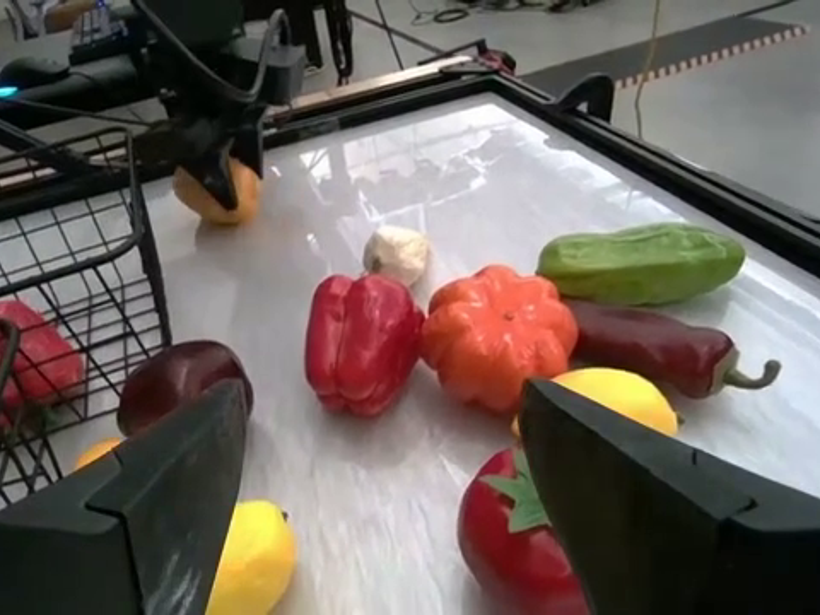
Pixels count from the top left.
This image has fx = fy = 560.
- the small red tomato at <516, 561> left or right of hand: right
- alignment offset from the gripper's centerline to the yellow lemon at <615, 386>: 4.8 inches to the right / 2.7 inches down
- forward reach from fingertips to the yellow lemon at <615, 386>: 5.4 inches
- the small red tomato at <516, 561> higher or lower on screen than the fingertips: lower
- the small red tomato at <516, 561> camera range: 7.8 inches
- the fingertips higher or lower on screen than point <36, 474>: higher
